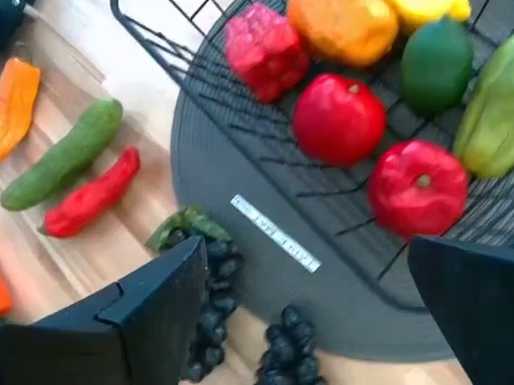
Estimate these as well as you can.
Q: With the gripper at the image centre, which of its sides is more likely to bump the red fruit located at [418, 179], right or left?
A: right
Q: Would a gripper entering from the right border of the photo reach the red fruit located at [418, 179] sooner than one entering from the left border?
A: yes
